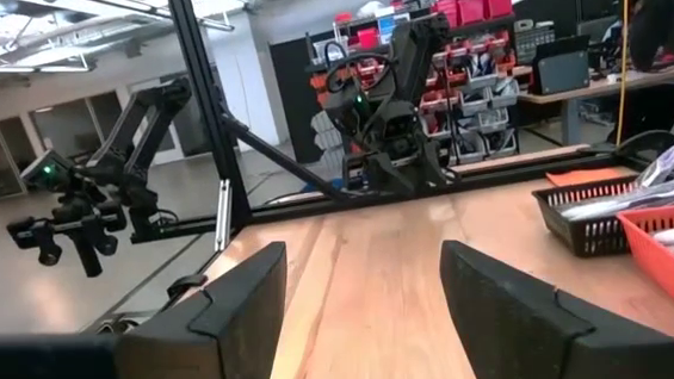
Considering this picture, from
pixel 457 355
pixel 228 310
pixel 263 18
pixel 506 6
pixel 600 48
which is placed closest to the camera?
pixel 228 310

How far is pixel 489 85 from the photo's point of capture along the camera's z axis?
213.1 centimetres

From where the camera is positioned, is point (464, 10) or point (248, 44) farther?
point (248, 44)

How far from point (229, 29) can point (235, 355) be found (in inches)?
199.95

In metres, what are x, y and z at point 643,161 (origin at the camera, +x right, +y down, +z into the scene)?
(0.495, -0.045, 0.634)

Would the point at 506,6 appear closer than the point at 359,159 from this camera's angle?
No

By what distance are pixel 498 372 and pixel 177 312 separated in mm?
63

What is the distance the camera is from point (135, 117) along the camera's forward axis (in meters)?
0.858

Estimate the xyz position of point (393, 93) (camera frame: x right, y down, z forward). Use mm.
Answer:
(97, -168, 680)

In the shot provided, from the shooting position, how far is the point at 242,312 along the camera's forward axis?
67 mm

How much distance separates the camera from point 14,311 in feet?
8.520

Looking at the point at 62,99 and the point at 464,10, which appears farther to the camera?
the point at 62,99

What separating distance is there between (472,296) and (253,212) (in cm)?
79.1

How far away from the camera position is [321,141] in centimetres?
288.0

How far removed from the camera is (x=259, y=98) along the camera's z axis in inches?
186.26

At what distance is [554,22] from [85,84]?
17.875ft

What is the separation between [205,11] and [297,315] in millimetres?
4795

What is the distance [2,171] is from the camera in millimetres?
4470

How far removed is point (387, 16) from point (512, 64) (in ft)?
2.440

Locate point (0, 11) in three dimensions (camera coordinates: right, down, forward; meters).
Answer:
(-3.300, -1.747, 3.635)

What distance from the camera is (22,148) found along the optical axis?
4.492m

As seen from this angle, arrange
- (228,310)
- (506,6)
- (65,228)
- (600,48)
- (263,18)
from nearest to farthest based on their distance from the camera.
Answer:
(228,310) < (65,228) < (506,6) < (600,48) < (263,18)

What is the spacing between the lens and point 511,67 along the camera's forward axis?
6.954 ft
